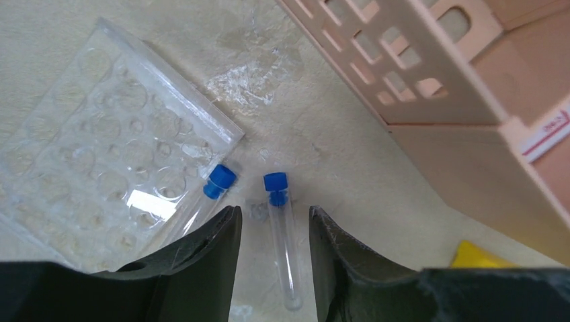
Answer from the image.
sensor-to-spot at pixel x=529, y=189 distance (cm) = 8.5
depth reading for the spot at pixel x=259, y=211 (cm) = 16.9
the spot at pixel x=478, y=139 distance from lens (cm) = 8.9
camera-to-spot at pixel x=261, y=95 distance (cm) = 15.9
